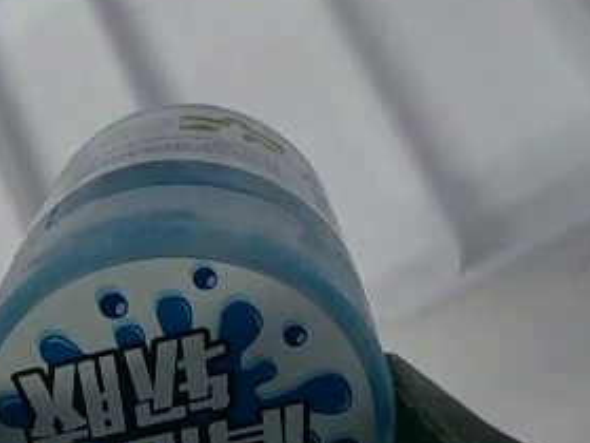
The 3D distance between pixel x=441, y=370 and pixel x=460, y=117 comes to 11.5 centimetres.
Between pixel x=32, y=315 and pixel x=521, y=427, the one lying at greater depth is pixel x=521, y=427.
The distance from pixel x=521, y=427 to pixel x=32, y=315 is 30.1 centimetres.
